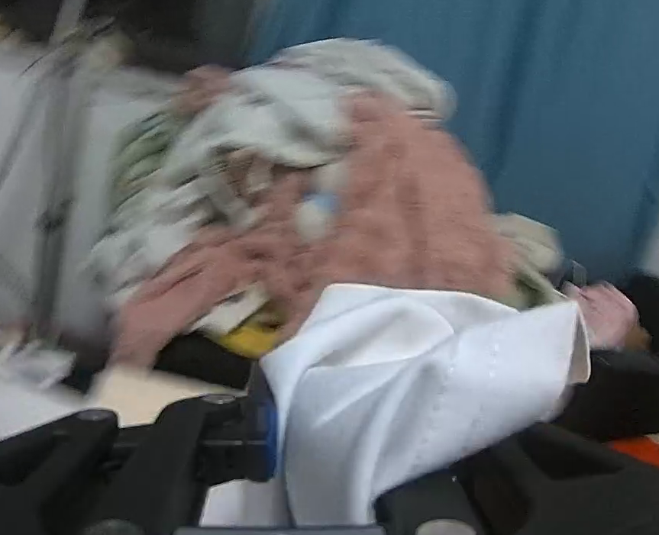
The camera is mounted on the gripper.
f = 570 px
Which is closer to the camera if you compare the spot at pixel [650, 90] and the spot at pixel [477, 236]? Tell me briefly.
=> The spot at pixel [477, 236], I think.
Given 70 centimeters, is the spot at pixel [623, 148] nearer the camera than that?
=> No
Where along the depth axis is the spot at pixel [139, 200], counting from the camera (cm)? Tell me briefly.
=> Looks like 107.9 centimeters.
